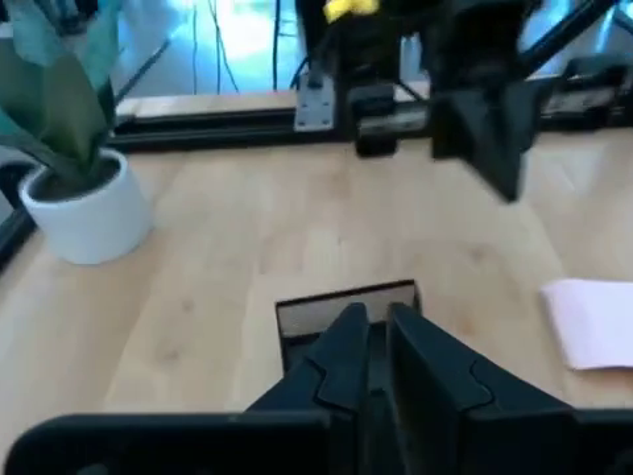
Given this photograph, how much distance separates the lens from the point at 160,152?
0.593 meters

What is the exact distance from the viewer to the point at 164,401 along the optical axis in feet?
1.027

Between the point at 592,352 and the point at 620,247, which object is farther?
the point at 620,247

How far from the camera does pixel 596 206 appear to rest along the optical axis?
1.417ft

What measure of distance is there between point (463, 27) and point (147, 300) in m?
0.334

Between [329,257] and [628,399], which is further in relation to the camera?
[329,257]

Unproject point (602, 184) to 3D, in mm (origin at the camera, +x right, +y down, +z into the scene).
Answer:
(318, -60, 460)

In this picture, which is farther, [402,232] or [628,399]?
[402,232]

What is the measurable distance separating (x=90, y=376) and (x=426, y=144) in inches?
17.67

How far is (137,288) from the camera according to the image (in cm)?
40.1

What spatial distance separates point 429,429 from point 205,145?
56.6cm

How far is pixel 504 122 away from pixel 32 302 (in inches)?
16.65

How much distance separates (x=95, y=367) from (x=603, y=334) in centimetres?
38.7

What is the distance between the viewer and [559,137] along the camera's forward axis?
0.539 m

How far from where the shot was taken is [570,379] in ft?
0.964

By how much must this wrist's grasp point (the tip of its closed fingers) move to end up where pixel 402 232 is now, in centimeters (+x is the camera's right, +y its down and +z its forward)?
(7.2, -2.5, 31.8)

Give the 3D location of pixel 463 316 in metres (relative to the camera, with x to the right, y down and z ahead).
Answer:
(0.120, 0.064, 0.344)

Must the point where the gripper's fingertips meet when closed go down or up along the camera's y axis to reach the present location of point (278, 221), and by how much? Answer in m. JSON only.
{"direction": "up", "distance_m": 0.038}

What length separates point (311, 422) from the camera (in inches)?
1.36

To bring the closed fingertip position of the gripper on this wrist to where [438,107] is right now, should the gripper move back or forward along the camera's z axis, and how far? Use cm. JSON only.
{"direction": "forward", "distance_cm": 17.2}

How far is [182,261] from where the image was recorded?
42.3cm

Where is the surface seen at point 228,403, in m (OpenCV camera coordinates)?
(-0.063, 0.119, 0.307)

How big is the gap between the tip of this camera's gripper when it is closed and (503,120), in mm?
203

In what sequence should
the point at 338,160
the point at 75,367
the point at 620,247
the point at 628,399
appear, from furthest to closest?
the point at 338,160 → the point at 620,247 → the point at 75,367 → the point at 628,399

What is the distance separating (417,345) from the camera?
0.257ft

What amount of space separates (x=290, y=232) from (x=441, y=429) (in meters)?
0.380

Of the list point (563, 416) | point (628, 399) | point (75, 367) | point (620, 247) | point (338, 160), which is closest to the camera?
point (563, 416)
